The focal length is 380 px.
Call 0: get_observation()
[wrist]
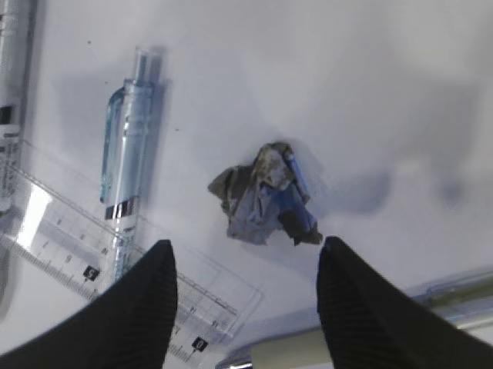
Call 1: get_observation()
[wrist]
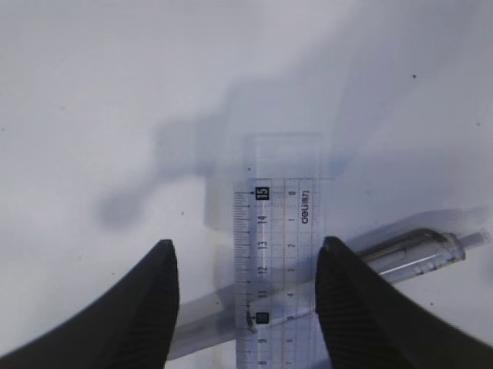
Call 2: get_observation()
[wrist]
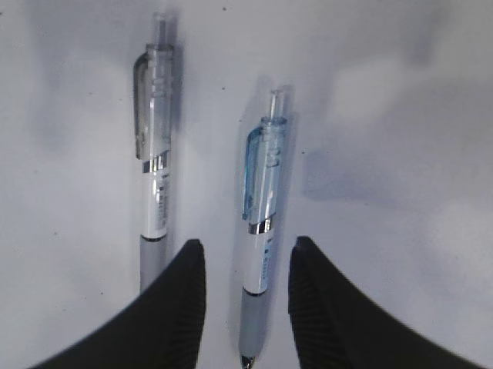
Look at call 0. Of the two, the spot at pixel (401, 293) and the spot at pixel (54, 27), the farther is the spot at pixel (54, 27).
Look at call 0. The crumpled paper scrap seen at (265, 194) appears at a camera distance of 0.13 m.
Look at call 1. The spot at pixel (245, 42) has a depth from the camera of 0.13 m.
